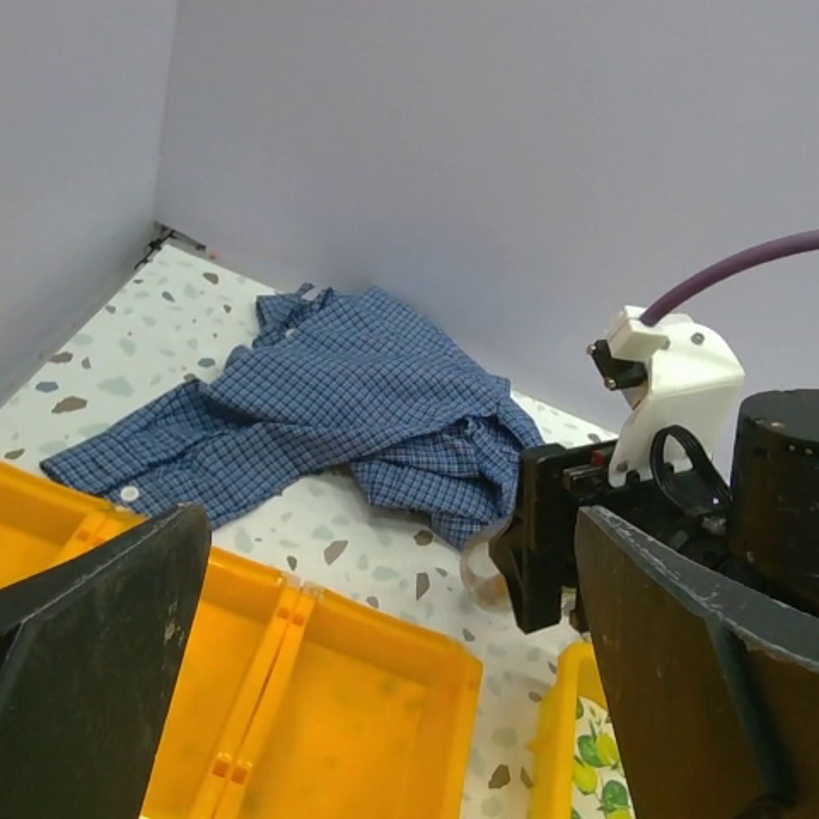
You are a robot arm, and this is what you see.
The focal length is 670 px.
The lateral correction needed for the divided yellow tray @ (x=319, y=707) is to the left.
The lateral correction needed for the lemon-print cloth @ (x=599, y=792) is to the right.
Depth-wise, along the approach, the lemon-print cloth lies in front of the fingers by 25 millimetres.
